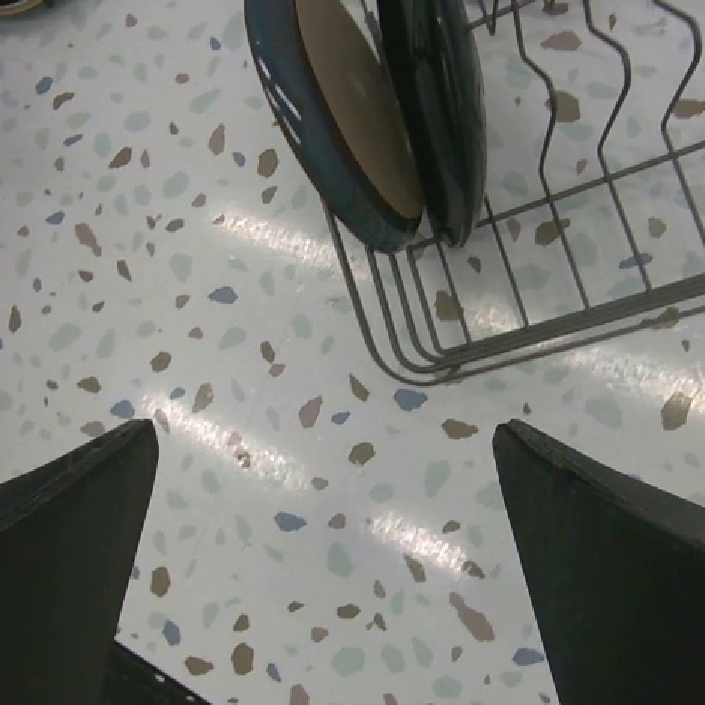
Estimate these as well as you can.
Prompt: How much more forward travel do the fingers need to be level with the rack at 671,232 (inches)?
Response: 6.5 in

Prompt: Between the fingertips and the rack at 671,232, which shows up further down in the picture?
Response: the fingertips

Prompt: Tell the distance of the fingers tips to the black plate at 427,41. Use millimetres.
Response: 155 mm

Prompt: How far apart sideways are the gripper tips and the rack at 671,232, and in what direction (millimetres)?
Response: right by 180 mm

